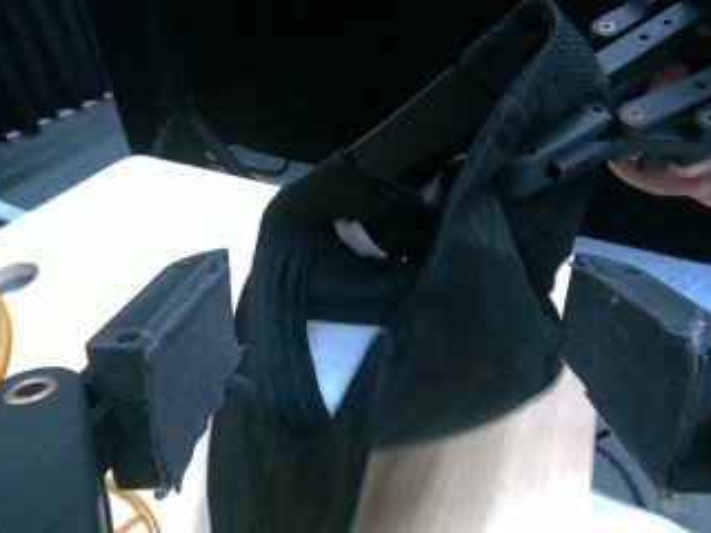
Is pixel (x=623, y=376) nearer the camera than pixel (x=152, y=503), or is it the reverse?
pixel (x=623, y=376)
how far apart pixel (x=152, y=503) and pixel (x=623, y=376)
Report lengths in cm. A rough figure will do.
30
Checking: how far is pixel (x=474, y=456) from pixel (x=36, y=109)? Report lengths in cm. A rough figure will do.
248
i need the depth for pixel (x=36, y=109)
Report lengths in cm. A rough figure will do.
212
Compare the depth of pixel (x=618, y=396) and pixel (x=38, y=76); which is closer to the camera?
pixel (x=618, y=396)
depth from camera for pixel (x=474, y=456)
Report lengths in cm. A rough figure will do.
32
Please give distance of pixel (x=618, y=396) from pixel (x=38, y=76). Report lengths in cm. A rough figure will do.
256
What's the range from the camera to pixel (x=629, y=323)? Report lengths in cm. A rough figure will do.
8
